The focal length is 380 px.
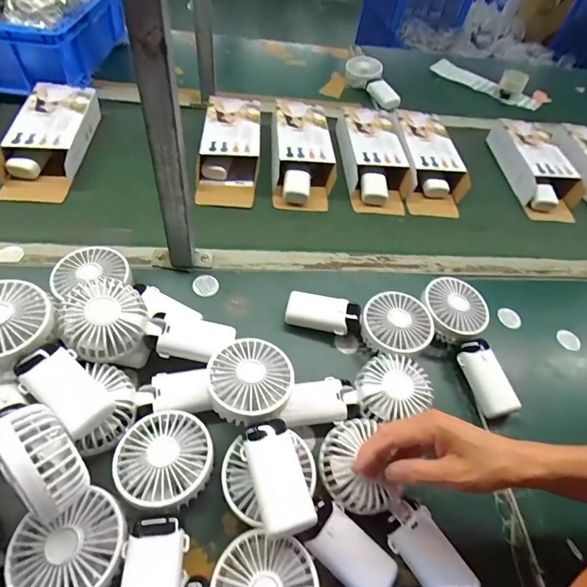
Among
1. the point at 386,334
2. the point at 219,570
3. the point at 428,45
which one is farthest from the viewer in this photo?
the point at 428,45

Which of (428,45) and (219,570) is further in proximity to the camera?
(428,45)

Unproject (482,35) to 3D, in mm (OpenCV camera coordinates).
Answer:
(1127, -1541, 2286)

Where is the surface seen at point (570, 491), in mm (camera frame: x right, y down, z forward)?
(233, 166, 322)

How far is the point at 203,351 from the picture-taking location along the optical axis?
0.42 m

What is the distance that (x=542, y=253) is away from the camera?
67.7 cm

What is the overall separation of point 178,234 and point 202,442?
248mm

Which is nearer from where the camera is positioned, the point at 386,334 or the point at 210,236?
the point at 386,334

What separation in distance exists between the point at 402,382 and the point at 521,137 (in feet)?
2.08

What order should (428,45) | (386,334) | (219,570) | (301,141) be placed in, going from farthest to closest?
1. (428,45)
2. (301,141)
3. (386,334)
4. (219,570)

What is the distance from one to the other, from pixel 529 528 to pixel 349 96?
0.90 metres

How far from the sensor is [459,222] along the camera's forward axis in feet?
2.22

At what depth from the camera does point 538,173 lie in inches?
27.83

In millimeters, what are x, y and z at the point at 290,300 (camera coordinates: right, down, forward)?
(-4, 10, 499)

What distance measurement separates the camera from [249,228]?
61.2cm

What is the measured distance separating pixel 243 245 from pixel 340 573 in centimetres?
43.1

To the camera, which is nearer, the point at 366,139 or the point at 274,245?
the point at 274,245

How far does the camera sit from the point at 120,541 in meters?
0.32

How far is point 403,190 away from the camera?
69.8 cm

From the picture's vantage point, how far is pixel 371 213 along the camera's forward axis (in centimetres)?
66.1

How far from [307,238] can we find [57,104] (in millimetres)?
467

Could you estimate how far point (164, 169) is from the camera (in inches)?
16.03

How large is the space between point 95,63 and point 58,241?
0.43 meters
